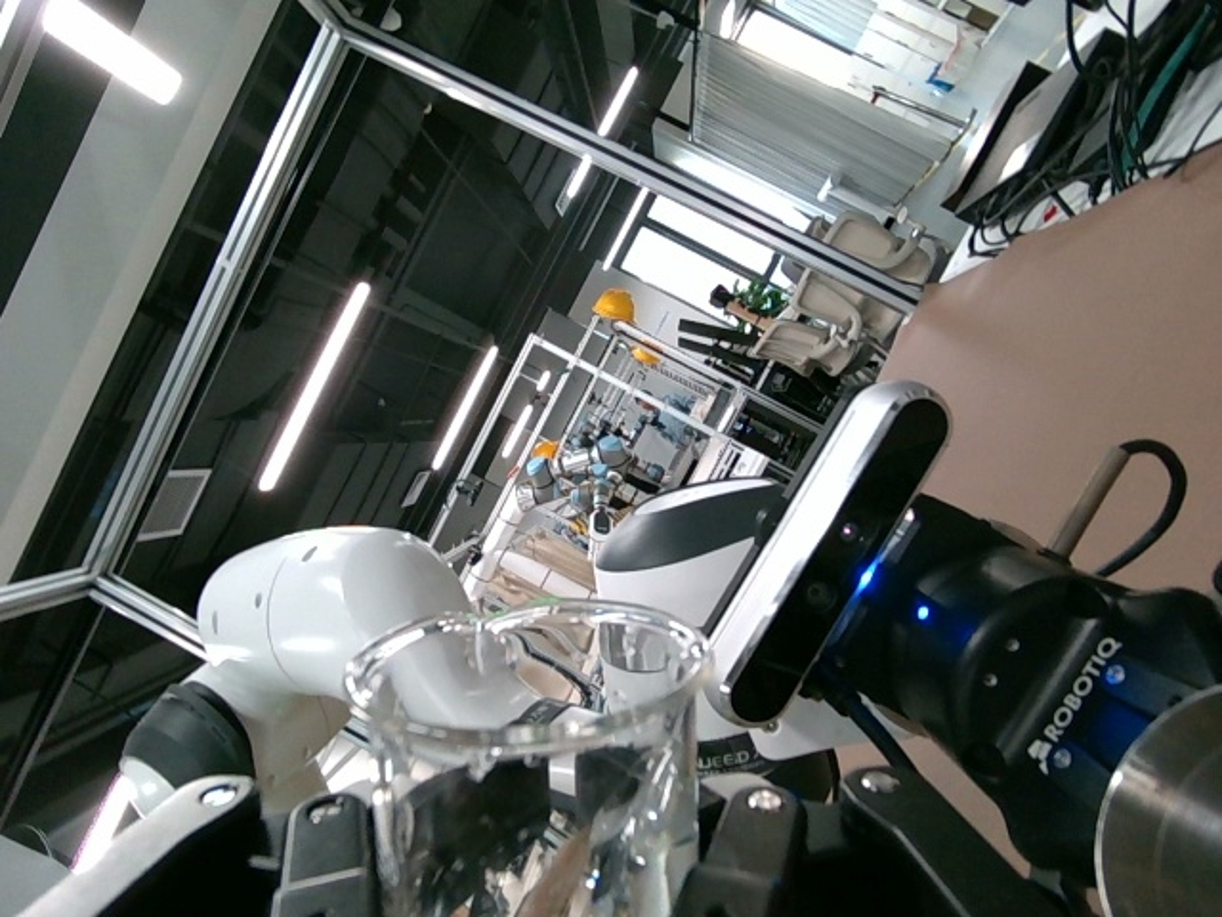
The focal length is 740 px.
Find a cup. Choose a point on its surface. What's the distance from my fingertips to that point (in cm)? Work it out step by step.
Where the fingertips would meet: at (566, 730), depth ≈ 16.4 cm
Cup: at (503, 807), depth ≈ 9.5 cm
Ahead = object depth - fingertip depth = 9.5 - 16.4 = -6.9 cm
Right of the fingertips ≈ -0.4 cm
Down from the fingertips ≈ -1.5 cm
Total distance = sqrt(ahead^2 + right^2 + down^2) = sqrt((-6.9)^2 + (-0.4)^2 + (-1.5)^2) = 7.1 cm
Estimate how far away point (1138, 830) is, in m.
0.149
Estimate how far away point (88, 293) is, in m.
2.476
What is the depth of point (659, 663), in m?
0.131
